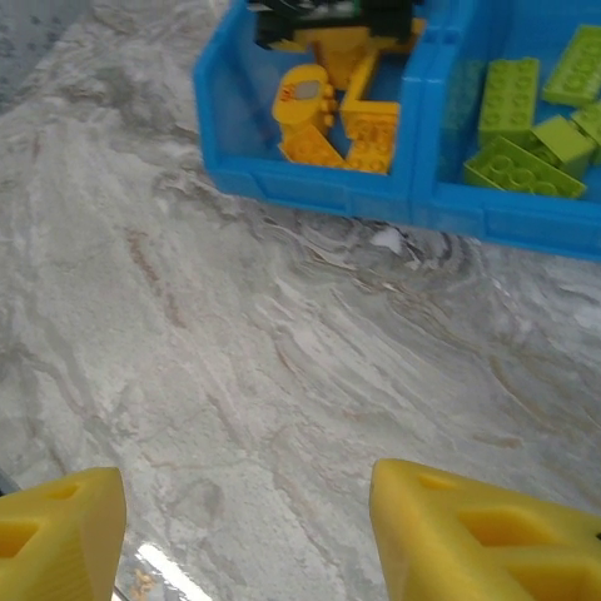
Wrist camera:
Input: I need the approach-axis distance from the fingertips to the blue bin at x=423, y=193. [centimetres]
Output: 21.5 cm
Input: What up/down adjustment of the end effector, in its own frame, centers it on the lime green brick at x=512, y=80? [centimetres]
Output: up 6.7 cm
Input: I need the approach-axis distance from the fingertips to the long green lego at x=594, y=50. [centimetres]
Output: 31.0 cm
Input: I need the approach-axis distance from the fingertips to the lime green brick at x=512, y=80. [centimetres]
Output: 30.2 cm
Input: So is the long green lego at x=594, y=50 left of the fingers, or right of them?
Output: right
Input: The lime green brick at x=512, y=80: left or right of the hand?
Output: right
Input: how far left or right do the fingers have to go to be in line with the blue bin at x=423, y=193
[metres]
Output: right 0.107 m
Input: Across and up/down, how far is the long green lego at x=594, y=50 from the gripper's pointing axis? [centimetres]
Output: right 24.6 cm and up 8.6 cm
